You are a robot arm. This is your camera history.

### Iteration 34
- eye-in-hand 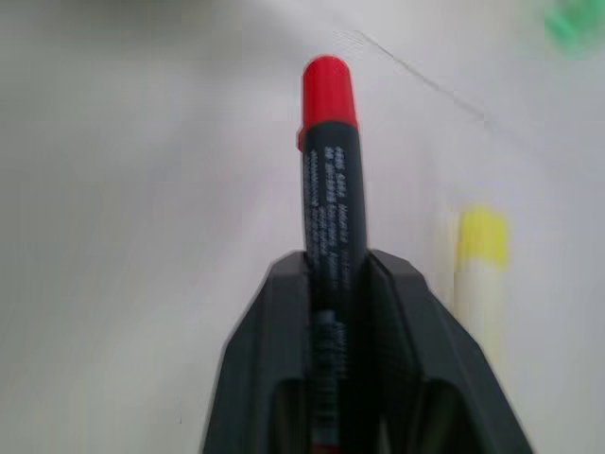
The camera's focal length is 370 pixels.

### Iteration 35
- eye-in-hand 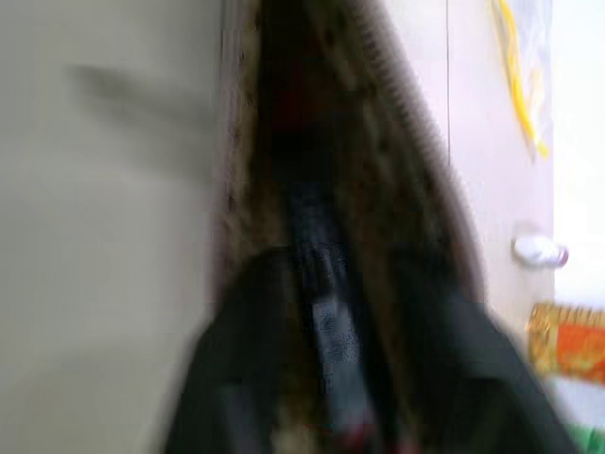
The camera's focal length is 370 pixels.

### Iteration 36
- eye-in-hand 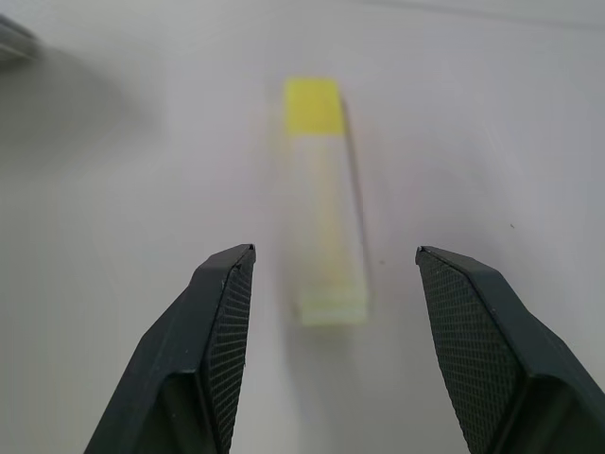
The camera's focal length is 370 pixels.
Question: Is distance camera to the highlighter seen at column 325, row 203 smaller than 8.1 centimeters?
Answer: no

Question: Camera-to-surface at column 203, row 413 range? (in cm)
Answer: 6.1 centimeters

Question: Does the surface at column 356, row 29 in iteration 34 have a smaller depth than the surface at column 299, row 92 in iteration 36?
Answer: no

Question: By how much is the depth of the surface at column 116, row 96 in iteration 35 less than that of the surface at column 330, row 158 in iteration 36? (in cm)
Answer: 4.0 centimeters

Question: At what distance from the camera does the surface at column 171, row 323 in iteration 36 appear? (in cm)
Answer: 6.5 centimeters

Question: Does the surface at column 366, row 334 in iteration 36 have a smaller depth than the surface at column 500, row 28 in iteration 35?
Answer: yes

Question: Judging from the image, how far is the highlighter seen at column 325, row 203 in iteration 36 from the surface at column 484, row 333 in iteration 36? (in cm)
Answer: 9.5 centimeters

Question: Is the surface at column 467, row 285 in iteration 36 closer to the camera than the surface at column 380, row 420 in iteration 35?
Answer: yes

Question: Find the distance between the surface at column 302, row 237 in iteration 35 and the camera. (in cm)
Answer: 12.3 centimeters

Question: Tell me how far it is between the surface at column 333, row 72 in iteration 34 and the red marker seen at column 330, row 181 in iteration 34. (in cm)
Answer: 3.6 centimeters

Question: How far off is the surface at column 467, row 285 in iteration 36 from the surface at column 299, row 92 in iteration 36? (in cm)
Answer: 14.0 centimeters

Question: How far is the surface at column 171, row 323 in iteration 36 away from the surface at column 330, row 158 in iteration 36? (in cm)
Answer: 11.8 centimeters

